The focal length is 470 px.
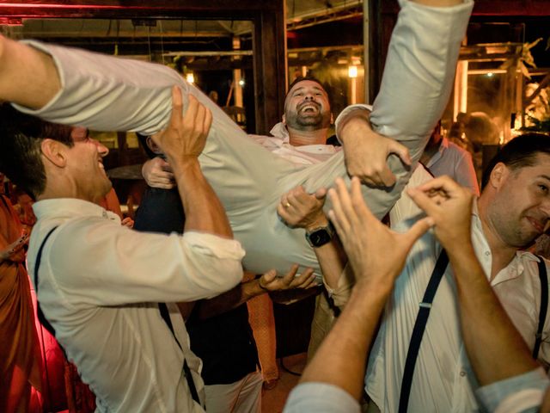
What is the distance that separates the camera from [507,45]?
5.12 meters

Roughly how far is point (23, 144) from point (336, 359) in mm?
1073

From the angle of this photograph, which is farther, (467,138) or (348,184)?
(467,138)

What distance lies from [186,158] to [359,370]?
0.68 meters

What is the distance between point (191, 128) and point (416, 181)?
81 cm

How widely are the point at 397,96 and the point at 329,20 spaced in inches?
153

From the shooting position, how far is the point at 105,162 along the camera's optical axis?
3947 millimetres

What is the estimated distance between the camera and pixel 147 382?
4.67ft

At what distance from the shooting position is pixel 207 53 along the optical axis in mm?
4098

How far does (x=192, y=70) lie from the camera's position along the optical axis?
414 centimetres

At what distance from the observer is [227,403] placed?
86.5 inches

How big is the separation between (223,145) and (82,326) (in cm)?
63

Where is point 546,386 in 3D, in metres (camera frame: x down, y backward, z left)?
(0.40, -1.06, -0.61)

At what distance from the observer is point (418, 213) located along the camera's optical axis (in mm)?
1584

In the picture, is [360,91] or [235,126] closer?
[235,126]

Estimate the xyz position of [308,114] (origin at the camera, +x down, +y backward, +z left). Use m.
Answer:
(-0.57, -2.93, -0.21)

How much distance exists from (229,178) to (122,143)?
110 inches

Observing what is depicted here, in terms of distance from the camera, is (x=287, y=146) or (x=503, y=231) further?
(x=287, y=146)

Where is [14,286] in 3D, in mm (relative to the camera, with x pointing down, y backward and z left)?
(509, -3002, 1652)

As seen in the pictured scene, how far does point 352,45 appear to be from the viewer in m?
4.47

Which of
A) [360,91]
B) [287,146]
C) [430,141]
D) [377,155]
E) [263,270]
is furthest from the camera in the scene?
[360,91]

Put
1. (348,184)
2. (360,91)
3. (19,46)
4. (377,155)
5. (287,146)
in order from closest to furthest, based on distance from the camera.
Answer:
(19,46) < (377,155) < (348,184) < (287,146) < (360,91)

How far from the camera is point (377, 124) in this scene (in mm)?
1133
